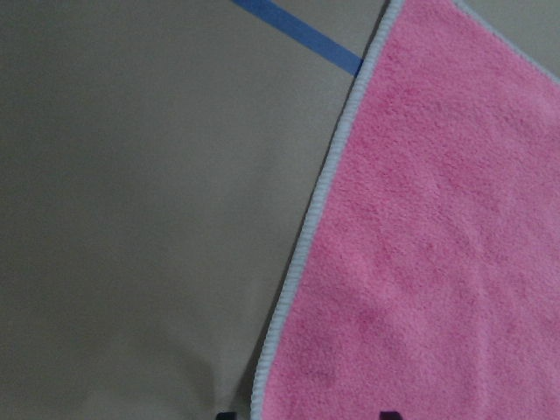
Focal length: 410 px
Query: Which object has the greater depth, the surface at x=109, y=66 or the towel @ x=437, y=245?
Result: The towel @ x=437, y=245.
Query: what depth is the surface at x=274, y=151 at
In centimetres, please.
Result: About 18.0 centimetres.
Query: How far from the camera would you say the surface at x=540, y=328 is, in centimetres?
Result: About 22.2 centimetres.
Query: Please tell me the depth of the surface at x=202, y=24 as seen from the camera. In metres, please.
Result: About 0.172 metres.
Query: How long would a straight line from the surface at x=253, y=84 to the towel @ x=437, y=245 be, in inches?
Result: About 4.7 inches.
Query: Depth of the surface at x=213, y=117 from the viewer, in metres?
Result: About 0.172 metres.
